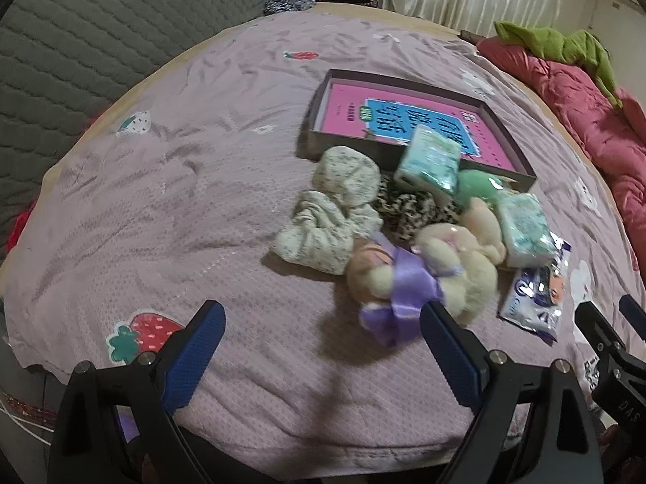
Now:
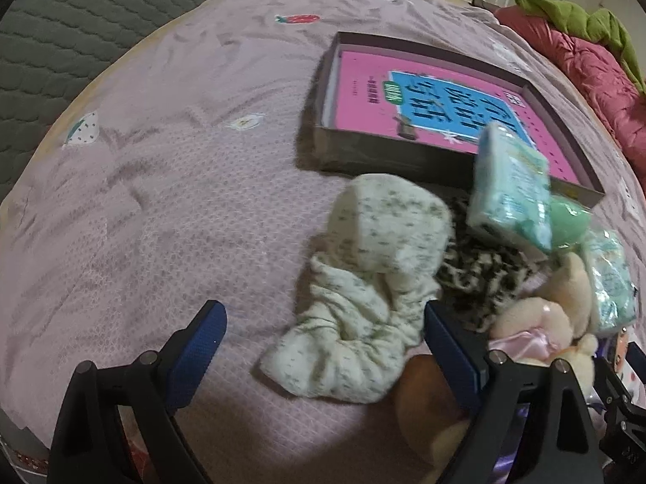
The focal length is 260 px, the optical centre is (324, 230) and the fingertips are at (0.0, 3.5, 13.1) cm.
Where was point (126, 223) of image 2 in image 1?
[181, 180]
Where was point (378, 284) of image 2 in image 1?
[338, 203]
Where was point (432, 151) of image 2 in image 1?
[382, 146]
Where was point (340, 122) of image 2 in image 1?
[325, 130]
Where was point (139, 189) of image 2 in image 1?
[194, 160]
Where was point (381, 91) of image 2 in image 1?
[357, 113]
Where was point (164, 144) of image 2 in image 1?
[206, 138]
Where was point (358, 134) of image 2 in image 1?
[335, 135]
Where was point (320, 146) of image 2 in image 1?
[311, 143]
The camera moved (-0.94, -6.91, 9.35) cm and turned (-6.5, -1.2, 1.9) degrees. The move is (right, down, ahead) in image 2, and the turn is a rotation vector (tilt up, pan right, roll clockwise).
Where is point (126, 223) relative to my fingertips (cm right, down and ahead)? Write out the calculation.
Same point in image 1: (181, 180)
Lens distortion: too large to triangulate
Depth by eye ≈ 13.7 cm
Right of the camera ≈ -13.3 cm
Down from the camera ≈ -0.5 cm
Offset = (right, down, depth) - fingertips = (-13.3, -0.5, 13.7) - (0.0, 3.5, 13.1) = (-13.3, -4.0, 0.6) cm
Would closing now pinch that exact spot? no
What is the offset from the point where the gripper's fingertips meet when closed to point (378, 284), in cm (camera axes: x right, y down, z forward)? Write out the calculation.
Same point in image 1: (338, 203)
Lens distortion: small
Without the rotation = (338, 203) rotated by (6.5, 1.2, -1.9) degrees = (342, 172)
Shift in y = 172 - 284 = -112 px
Pixels from centre = 172 - 230 = -58 px
Depth = (focal length * move down - pixels from centre * move ahead) / shift = (260 * (-6.91) - (-58) * 9.35) / (-112) = (-1796.6 - (-542.3)) / (-112) = -1254.3 / (-112) = 11.2 cm
Right of the camera = (x - centre x) * depth / focal length = (378 - 324) * 11.2 / 260 = 2.3 cm
Down from the camera = (y - centre y) * depth / focal length = (284 - 230) * 11.2 / 260 = 2.3 cm
Offset = (right, down, depth) - fingertips = (2.3, 2.3, 11.2) - (0.0, 3.5, 13.1) = (2.3, -1.2, -1.9) cm
Would closing now pinch that exact spot? maybe
